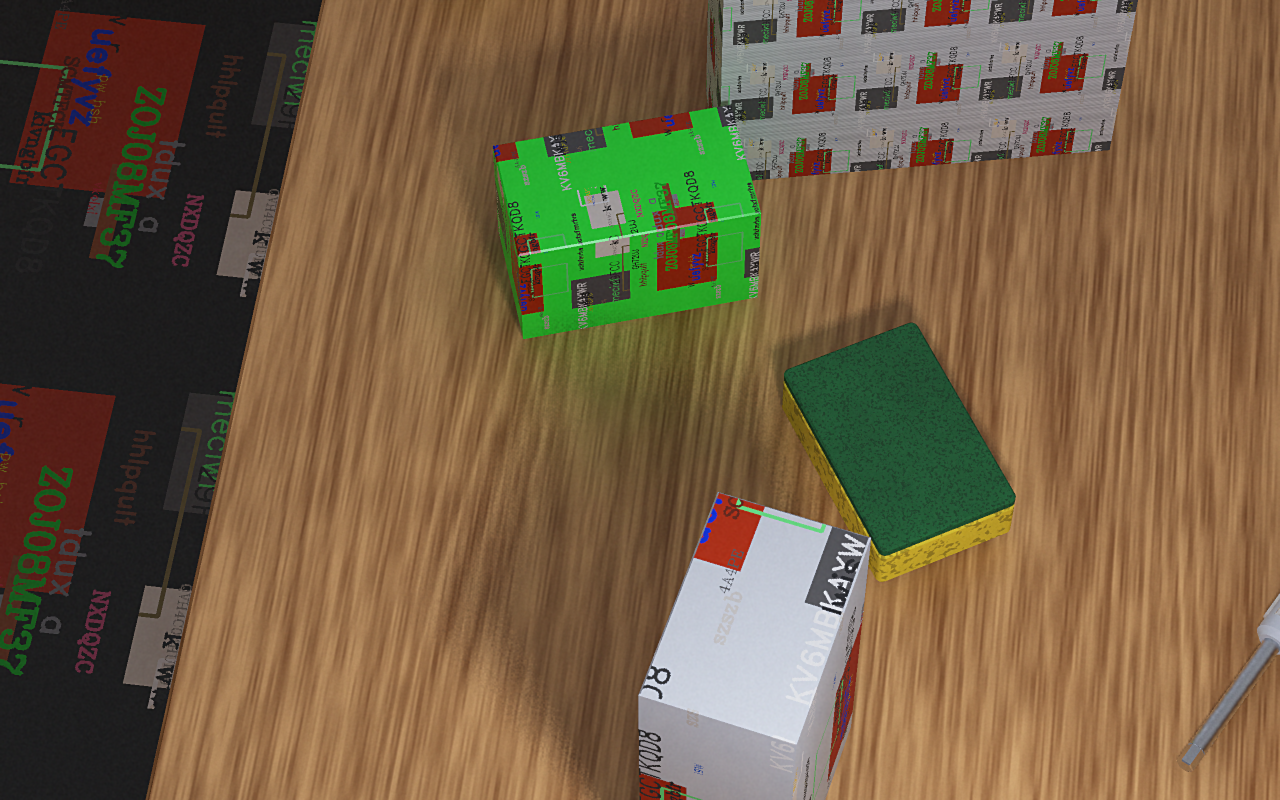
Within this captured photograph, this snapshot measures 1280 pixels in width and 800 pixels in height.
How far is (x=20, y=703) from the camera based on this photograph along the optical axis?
2.475 metres

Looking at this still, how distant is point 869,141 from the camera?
1.692 meters

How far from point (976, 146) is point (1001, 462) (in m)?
0.174

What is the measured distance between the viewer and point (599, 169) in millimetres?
1626

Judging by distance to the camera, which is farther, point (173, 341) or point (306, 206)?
point (173, 341)

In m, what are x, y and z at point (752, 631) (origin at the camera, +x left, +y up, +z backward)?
(-0.045, -0.093, -1.381)

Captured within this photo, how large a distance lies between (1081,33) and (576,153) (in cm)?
24.6

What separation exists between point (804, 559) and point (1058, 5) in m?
0.354

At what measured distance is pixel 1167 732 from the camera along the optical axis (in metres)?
1.551

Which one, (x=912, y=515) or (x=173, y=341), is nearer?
(x=912, y=515)

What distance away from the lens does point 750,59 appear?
1.626 meters

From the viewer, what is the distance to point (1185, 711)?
1557 millimetres

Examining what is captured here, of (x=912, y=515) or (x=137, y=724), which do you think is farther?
(x=137, y=724)

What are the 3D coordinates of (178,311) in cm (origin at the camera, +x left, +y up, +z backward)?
(35.4, 6.8, -265.1)

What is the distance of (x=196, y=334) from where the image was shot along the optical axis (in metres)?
2.640

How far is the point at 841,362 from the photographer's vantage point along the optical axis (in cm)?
161.8

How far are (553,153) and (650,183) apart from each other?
4.9 cm

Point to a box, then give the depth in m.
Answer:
(627, 221), 1.610 m
